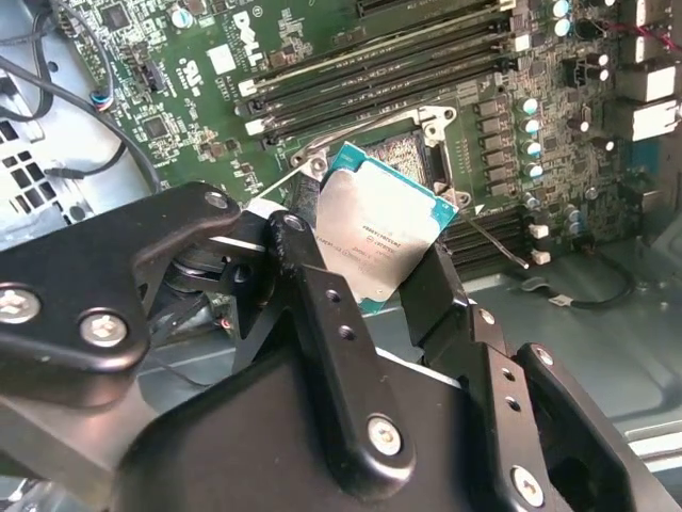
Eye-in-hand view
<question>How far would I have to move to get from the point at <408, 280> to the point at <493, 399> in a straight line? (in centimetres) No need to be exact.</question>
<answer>around 7 cm</answer>
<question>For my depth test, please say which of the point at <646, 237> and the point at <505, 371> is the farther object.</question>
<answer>the point at <646, 237></answer>
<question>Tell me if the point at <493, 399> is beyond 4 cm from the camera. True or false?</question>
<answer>true</answer>
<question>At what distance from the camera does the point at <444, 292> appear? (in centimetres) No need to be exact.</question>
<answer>around 13 cm</answer>
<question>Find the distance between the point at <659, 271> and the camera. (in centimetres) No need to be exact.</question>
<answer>around 24 cm</answer>
